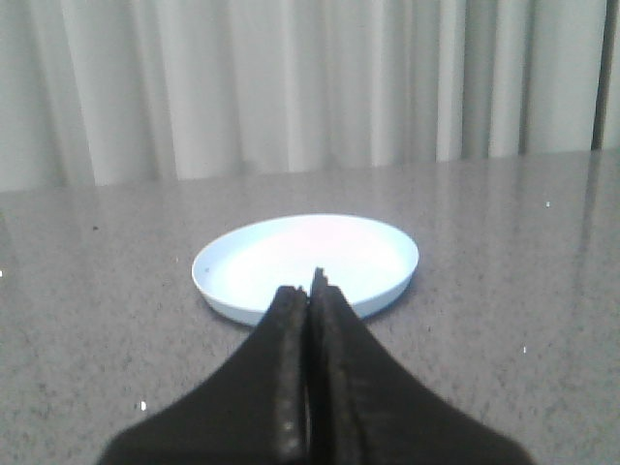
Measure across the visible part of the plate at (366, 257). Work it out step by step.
Actual size ≈ 17.6 cm
Opposite edges: (192, 275), (418, 260)
Apparent size = √((418 − 192)² + (275 − 260)²) = 226 px
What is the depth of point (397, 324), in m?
0.32
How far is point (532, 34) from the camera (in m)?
0.72
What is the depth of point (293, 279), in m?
0.39
